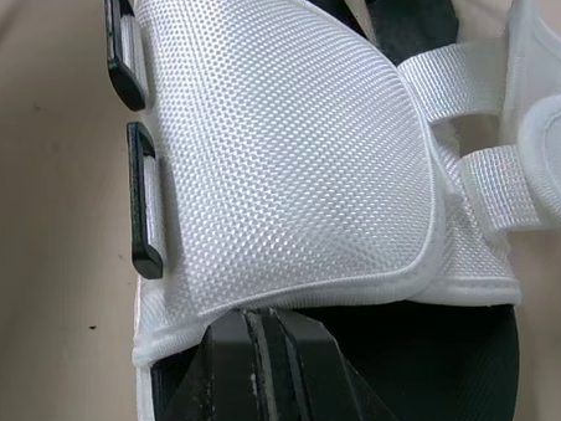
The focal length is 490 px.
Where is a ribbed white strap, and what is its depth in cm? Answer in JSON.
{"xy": [456, 80], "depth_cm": 14.0}
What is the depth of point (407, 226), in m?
0.106
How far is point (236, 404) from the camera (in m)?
0.062
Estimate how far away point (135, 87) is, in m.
0.114
